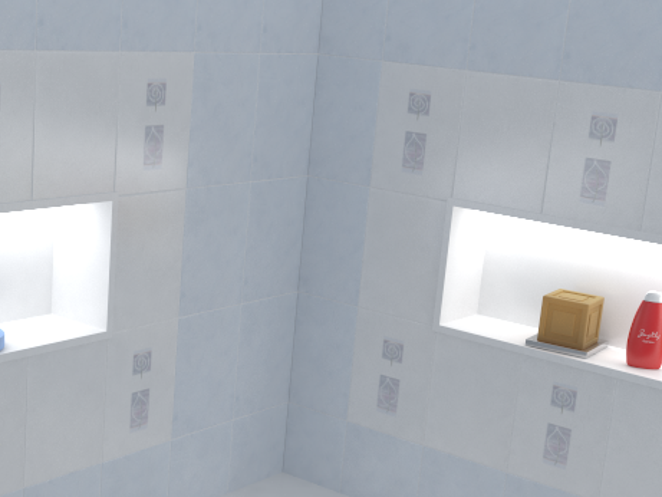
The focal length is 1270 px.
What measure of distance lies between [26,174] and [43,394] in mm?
521

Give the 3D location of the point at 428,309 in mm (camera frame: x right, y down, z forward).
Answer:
(257, 163, 3392)

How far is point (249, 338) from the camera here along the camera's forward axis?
350cm

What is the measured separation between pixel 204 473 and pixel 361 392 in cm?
49

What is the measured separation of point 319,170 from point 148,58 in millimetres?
728

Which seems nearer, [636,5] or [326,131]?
[636,5]

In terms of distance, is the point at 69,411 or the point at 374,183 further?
the point at 374,183

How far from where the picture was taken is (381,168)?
343 cm

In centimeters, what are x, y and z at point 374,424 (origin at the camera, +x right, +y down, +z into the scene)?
(12, 49, 354)

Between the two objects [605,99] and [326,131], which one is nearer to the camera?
[605,99]

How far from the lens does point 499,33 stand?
3194mm

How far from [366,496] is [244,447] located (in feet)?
1.22

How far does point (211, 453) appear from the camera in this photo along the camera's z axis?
3455mm

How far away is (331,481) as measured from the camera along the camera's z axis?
365cm

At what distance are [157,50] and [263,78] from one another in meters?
0.41

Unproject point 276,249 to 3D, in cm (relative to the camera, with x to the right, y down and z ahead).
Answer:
(-15, 0, 352)

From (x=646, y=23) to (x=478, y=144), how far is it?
1.65 ft

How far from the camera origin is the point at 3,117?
266 centimetres

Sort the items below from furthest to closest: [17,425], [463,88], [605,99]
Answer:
[463,88] > [605,99] > [17,425]

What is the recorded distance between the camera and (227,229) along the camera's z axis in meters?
3.33

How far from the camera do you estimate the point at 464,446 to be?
3.37 m

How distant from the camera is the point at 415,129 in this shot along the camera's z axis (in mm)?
3360

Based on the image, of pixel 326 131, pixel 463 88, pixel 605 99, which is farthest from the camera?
pixel 326 131
